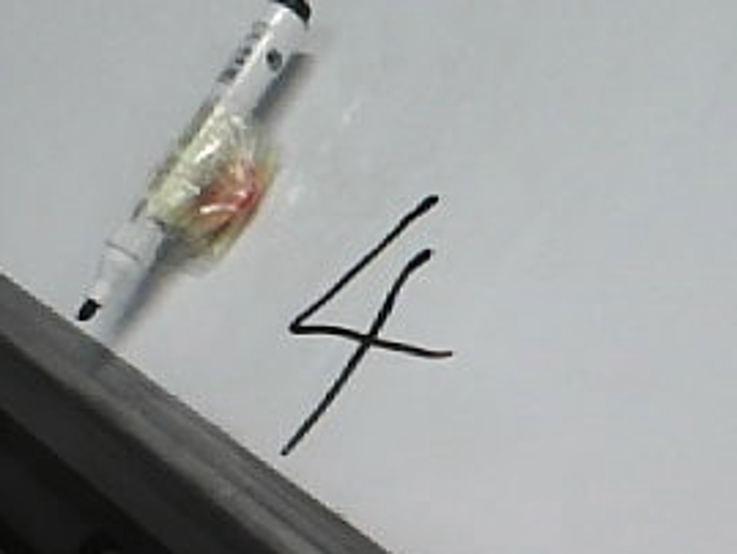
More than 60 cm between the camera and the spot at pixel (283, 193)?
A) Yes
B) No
B

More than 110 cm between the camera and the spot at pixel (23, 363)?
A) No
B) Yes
A

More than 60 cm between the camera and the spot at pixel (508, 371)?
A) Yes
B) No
B

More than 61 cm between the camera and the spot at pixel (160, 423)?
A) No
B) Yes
A

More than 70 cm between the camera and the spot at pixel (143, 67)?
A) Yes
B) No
B

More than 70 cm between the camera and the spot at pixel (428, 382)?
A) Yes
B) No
B

